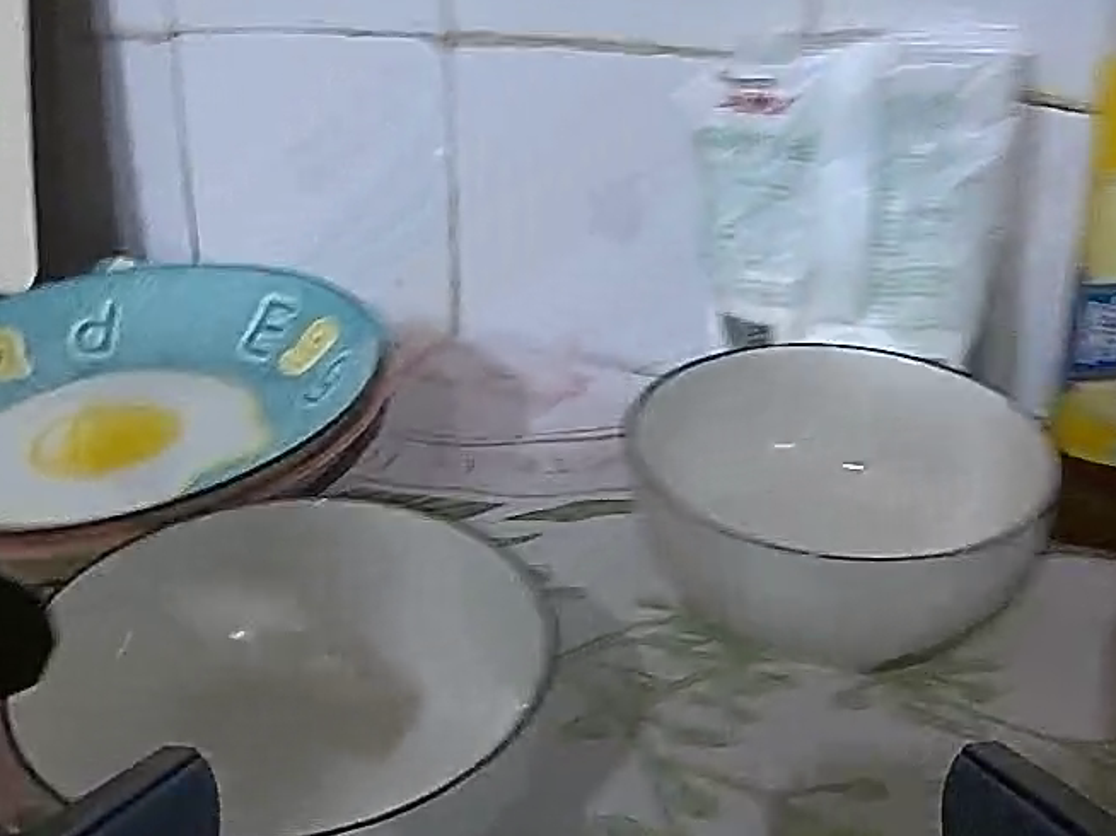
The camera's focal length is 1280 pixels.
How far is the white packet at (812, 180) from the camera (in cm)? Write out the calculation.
Actual size ≈ 10.6 cm
Edges: (700, 170), (1009, 199)
Size in pixels = √((1009 - 700)² + (199 - 170)²) = 310 px
Depth = focal length · actual size / size in pixels = 1280 · 10.6 / 310 = 43.8 cm
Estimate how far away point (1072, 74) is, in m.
0.394
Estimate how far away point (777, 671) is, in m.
0.352
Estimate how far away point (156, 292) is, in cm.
49.3
